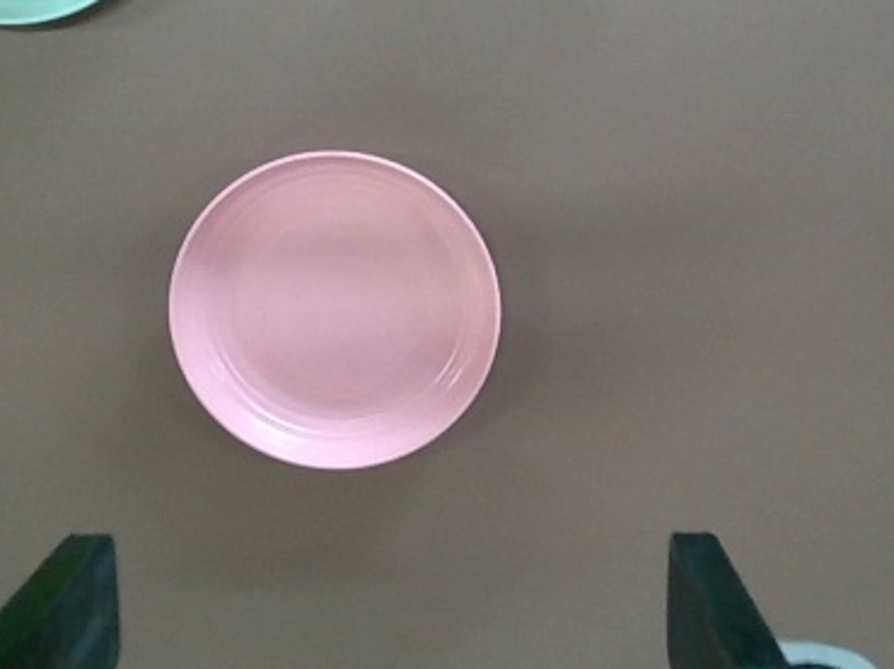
* **side offset the pink plate at (332, 293) (cm; positive means right):** -6.7
